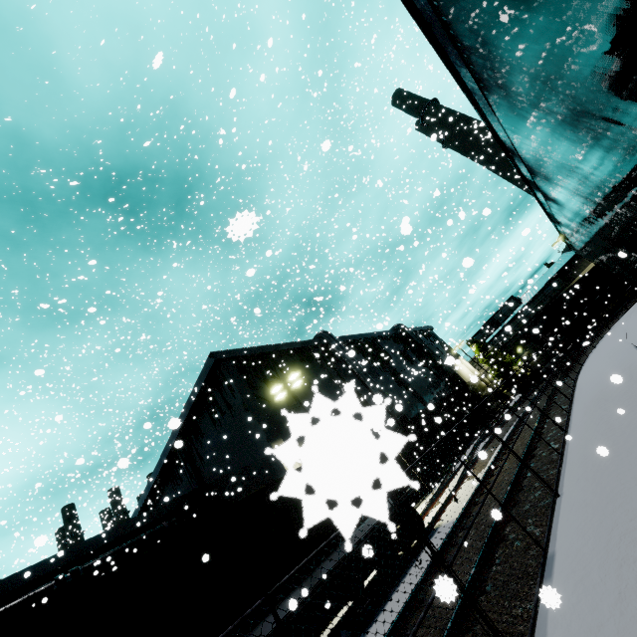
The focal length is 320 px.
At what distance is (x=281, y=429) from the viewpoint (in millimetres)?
21625

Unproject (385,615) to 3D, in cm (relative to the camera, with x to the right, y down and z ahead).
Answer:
(161, 711, 762)

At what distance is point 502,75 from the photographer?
193cm

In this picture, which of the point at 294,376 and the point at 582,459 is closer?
the point at 582,459

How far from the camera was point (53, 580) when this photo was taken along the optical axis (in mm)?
17031

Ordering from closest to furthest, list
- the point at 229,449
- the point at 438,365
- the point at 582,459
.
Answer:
the point at 582,459 < the point at 229,449 < the point at 438,365

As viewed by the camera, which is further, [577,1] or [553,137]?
[553,137]

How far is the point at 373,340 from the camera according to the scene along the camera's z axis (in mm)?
39906

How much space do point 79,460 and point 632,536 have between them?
9540 mm

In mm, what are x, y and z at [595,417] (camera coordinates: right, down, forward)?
(7670, 2740, 8812)

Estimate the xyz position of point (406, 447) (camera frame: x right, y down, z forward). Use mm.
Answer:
(7446, 10895, 26922)

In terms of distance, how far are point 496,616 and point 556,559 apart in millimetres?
1215

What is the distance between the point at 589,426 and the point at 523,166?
8293 millimetres

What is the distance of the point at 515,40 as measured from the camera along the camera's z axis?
5.00 ft

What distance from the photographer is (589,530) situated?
459cm

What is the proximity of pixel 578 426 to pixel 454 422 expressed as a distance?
27.3 meters

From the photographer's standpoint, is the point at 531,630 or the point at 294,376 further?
the point at 294,376

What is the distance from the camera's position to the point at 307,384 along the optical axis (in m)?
27.0

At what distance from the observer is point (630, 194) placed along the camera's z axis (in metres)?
2.59

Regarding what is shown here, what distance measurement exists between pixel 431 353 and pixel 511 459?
31296 mm

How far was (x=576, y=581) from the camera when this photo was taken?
396 cm

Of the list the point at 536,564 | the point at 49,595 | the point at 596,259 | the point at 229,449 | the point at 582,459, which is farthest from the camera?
the point at 229,449

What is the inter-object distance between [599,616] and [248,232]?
5.37m
